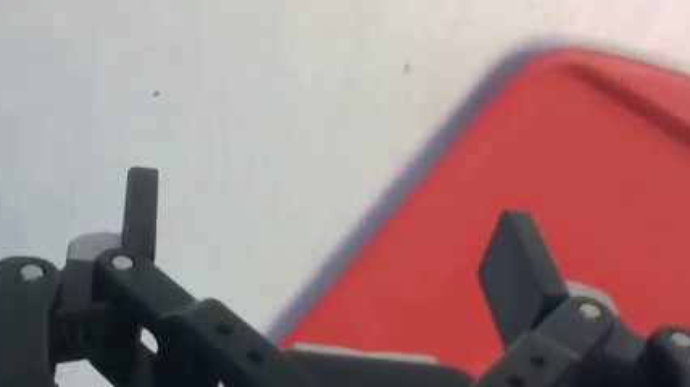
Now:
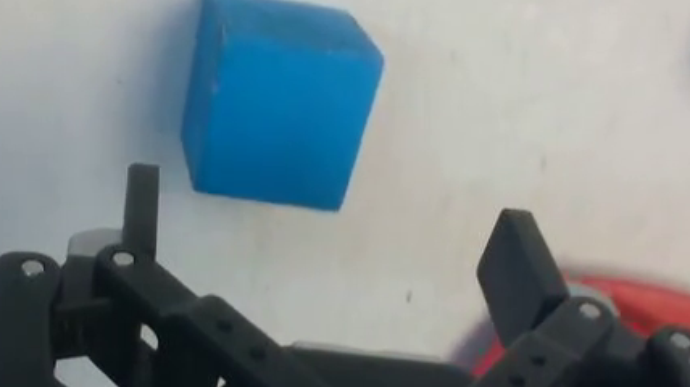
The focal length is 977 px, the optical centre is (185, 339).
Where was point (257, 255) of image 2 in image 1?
[271, 25]
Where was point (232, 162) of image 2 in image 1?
out of view
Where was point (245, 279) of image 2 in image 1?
[260, 49]
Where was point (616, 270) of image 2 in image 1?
[594, 44]
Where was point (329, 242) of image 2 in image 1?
[335, 14]
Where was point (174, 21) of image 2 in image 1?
out of view
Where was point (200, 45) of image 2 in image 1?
out of view
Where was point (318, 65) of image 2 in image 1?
out of view
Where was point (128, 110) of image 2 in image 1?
out of view
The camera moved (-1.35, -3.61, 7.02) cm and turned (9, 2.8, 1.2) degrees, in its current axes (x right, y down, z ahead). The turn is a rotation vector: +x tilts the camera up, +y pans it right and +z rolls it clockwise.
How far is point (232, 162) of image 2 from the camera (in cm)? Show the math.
In image 1: out of view, so can't triangulate
Depth by eye ≈ 29.9 cm
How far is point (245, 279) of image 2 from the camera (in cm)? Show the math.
In image 1: (260, 49)
Lens distortion: small
Without the rotation = (260, 49) rotated by (-9, -2.8, -1.2) degrees = (206, 209)
Disparity in y = 209 − 279 = -70 px
Pixels from centre = 209 − 339 = -130 px
Depth = (focal length × move down − pixels from centre × move ahead) ÷ disparity = (977 × (-3.61) − (-130) × 7.02) ÷ (-70) = (-3526.97 − (-912.6)) ÷ (-70) = -2614.37 ÷ (-70) = 37.3 cm
